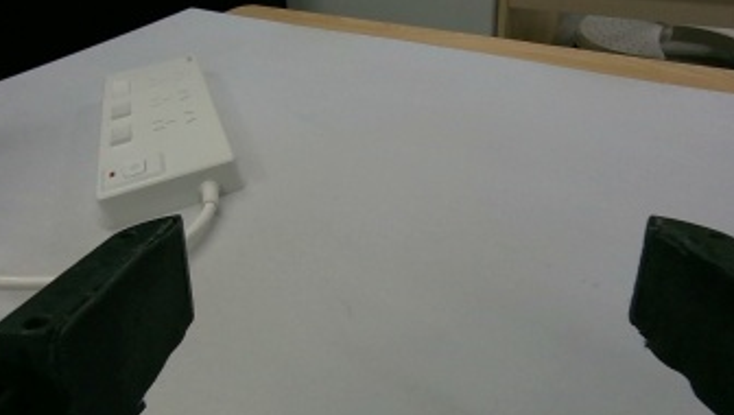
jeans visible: False.
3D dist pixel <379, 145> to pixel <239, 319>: 16.6 cm.
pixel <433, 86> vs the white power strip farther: Pixel <433, 86>.
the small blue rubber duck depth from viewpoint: Not found.
